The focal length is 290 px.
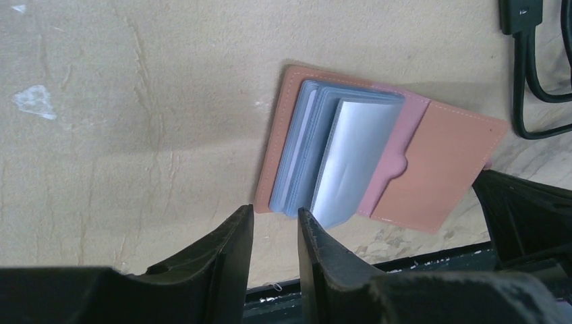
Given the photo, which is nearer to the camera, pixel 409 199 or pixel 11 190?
pixel 11 190

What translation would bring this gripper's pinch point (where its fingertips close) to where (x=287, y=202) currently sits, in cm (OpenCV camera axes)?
(0.6, 0.2, 5.4)

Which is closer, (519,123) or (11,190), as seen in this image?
(11,190)

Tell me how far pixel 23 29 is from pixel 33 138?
0.054m

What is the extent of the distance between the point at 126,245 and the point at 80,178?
5.9cm

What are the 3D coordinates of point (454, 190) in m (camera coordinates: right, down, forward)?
(0.123, 0.020, 0.216)

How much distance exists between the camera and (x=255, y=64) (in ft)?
0.526

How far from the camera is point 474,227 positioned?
314 millimetres

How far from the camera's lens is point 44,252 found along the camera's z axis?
186mm

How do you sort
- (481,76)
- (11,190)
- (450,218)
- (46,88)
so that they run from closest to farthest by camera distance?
(46,88) < (11,190) < (481,76) < (450,218)

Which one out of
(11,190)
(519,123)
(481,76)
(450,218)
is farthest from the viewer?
(450,218)

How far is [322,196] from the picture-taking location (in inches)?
7.67

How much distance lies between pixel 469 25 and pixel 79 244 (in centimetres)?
29.1

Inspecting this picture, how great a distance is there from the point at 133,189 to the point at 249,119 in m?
0.085

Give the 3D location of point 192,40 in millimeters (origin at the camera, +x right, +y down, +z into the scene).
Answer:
(-50, -63, 146)

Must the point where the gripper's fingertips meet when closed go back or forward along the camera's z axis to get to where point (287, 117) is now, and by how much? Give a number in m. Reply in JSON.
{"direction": "forward", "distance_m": 0.034}

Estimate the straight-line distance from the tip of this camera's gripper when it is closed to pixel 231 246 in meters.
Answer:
0.058

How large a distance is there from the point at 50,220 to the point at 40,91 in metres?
0.083

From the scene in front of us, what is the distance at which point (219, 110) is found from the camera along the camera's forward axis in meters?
0.169

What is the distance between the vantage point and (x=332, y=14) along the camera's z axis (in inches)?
6.21

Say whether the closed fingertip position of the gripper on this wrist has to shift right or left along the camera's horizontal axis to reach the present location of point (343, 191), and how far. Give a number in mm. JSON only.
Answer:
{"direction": "right", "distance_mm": 44}

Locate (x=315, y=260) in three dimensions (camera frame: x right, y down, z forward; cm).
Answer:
(0.7, 2.7, 8.0)

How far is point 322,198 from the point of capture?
0.196 meters

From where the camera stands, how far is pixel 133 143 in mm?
165

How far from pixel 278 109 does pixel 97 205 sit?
0.419 feet

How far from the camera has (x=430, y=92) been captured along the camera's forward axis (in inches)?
7.97

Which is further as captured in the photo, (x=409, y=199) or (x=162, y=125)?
(x=409, y=199)
